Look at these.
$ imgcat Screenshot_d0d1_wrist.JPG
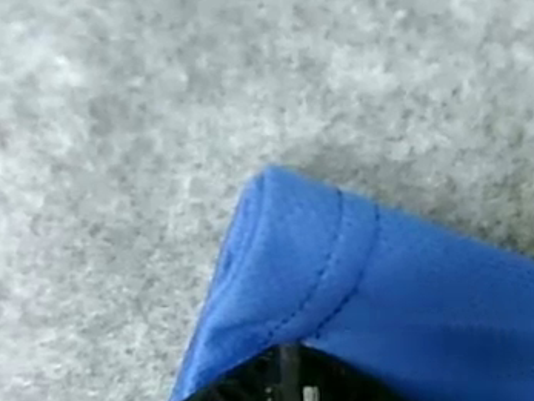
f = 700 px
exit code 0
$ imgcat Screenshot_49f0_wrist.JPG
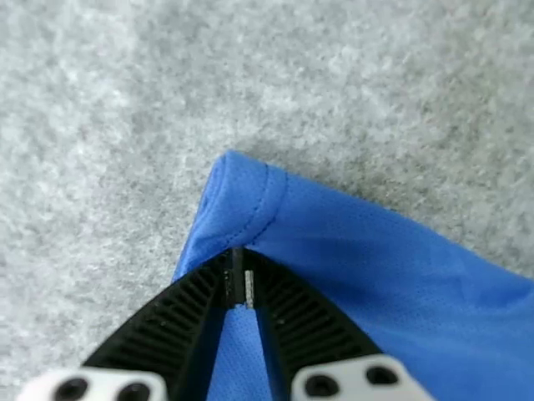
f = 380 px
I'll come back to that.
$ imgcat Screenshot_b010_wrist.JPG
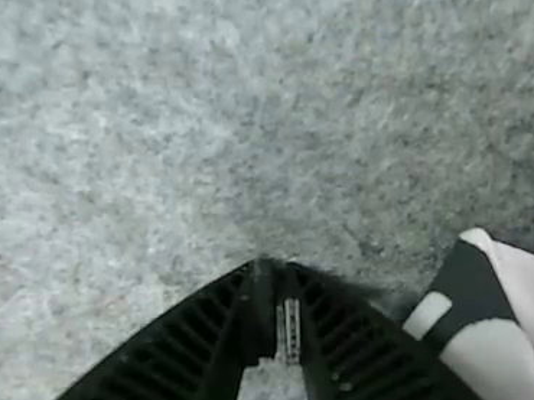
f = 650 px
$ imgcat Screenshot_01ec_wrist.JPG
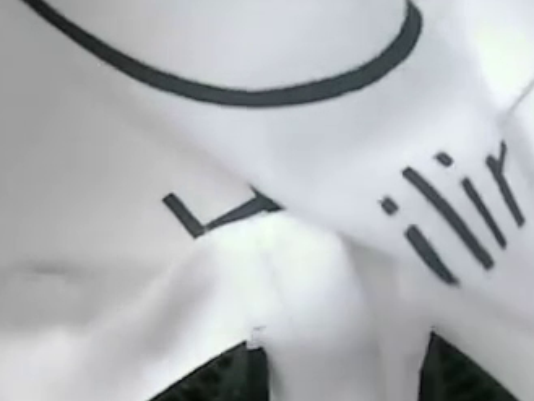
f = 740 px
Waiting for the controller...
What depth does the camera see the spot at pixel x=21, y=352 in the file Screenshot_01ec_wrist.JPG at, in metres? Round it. 0.14 meters
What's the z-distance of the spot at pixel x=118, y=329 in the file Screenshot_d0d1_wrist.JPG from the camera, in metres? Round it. 0.12 meters
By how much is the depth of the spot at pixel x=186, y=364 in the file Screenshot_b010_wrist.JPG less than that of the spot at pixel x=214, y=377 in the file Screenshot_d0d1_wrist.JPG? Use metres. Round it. 0.02 meters
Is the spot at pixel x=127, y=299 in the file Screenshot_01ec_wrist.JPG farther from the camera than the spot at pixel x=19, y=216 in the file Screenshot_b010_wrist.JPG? Yep
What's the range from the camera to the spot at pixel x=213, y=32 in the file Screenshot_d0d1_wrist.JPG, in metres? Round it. 0.10 meters
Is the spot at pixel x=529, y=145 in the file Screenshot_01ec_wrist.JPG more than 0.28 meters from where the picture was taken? Nope
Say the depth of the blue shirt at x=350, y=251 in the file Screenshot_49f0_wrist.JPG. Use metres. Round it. 0.12 meters
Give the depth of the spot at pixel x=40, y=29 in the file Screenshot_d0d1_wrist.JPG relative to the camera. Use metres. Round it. 0.10 meters
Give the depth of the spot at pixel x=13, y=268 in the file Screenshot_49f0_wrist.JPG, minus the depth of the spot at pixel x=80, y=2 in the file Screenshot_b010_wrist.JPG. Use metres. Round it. 0.02 meters
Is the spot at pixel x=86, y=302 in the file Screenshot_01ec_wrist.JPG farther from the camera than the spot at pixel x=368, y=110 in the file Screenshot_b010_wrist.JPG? Yep
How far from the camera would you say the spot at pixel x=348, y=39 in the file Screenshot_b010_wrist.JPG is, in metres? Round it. 0.10 meters
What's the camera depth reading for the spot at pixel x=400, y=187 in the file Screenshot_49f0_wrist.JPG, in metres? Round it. 0.11 meters
